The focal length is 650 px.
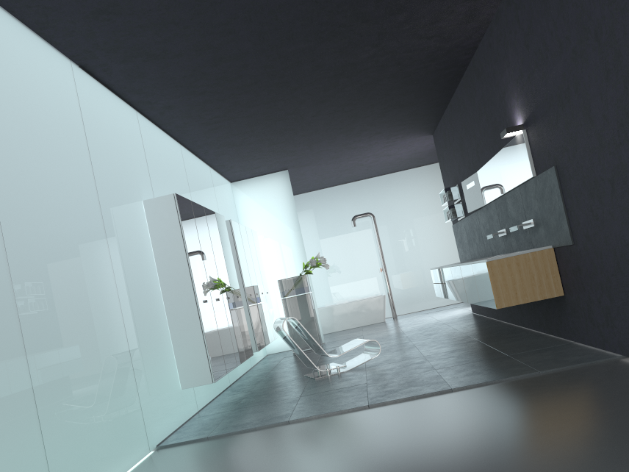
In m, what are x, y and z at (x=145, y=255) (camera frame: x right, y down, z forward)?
(-1.87, 0.21, 7.12)

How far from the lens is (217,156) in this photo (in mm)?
11416

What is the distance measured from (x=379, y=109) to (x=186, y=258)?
4.73m

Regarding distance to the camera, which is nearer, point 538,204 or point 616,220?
point 616,220

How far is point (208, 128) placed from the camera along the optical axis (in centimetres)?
958

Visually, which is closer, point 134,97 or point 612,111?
point 612,111

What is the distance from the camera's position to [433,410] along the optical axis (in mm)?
5322

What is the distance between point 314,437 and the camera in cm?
522

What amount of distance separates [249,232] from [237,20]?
6497mm

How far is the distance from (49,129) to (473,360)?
4.99 metres

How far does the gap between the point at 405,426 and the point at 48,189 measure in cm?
335

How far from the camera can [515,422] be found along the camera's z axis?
4444mm

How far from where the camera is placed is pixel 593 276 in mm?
6174

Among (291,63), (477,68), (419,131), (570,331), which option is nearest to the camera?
(570,331)

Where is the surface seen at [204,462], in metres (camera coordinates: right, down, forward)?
(-0.89, 1.82, 5.16)

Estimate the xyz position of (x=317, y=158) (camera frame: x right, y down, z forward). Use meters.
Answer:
(0.07, -1.60, 13.55)

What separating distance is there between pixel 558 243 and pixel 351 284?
1079cm

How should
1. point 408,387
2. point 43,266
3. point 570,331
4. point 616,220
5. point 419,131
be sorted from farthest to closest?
1. point 419,131
2. point 570,331
3. point 408,387
4. point 616,220
5. point 43,266

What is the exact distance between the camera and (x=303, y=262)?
45.3ft

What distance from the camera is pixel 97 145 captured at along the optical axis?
6.43m

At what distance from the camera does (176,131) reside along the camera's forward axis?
9.37m

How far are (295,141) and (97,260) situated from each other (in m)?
6.36

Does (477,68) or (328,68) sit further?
(477,68)
